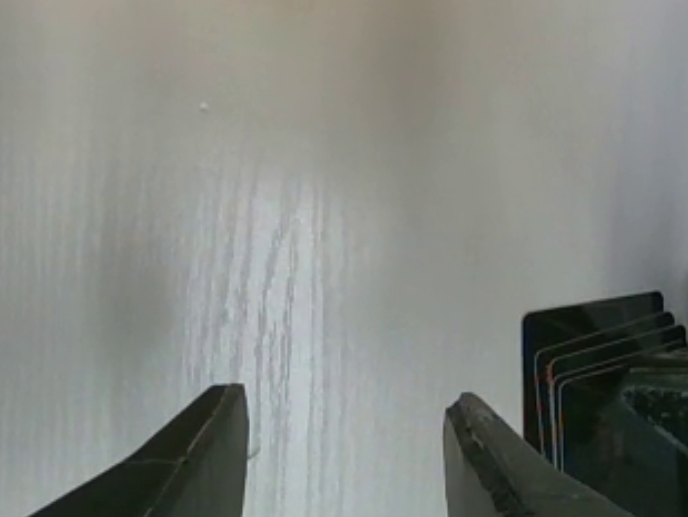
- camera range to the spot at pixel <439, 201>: 22.3 cm
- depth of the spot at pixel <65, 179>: 18.0 cm
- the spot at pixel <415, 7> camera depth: 21.4 cm
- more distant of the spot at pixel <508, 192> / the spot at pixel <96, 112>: the spot at pixel <508, 192>
